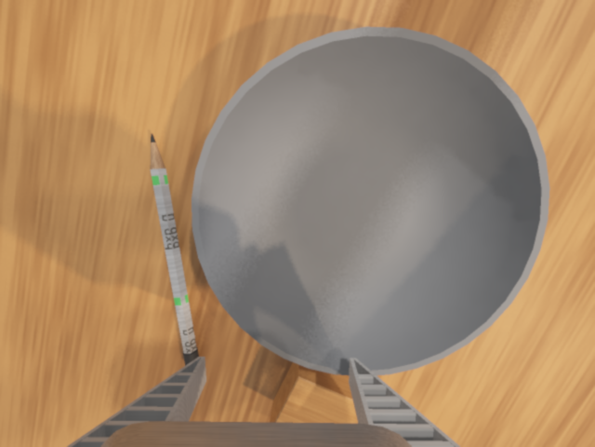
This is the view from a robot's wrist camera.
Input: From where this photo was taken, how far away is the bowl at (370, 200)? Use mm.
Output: About 138 millimetres
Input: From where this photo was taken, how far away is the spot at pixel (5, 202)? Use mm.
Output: About 152 millimetres
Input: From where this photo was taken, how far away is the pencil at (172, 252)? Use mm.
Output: About 145 millimetres
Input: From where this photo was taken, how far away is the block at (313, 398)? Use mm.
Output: About 141 millimetres
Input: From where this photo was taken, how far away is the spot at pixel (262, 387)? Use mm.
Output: About 169 millimetres
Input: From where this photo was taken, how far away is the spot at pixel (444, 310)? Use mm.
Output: About 130 millimetres
